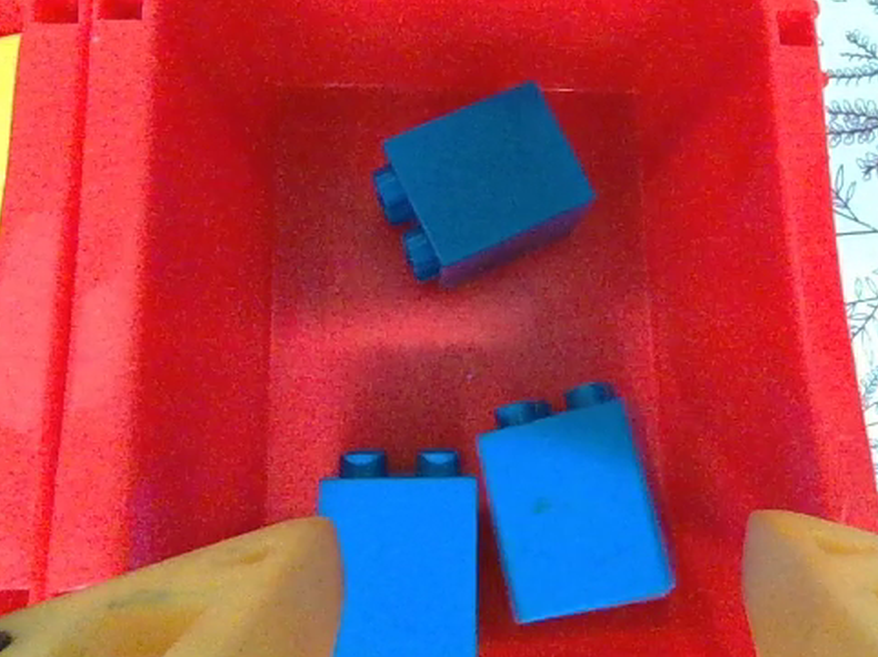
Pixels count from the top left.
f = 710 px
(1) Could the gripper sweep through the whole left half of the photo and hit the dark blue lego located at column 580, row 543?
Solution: no
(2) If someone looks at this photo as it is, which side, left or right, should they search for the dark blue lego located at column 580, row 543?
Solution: right
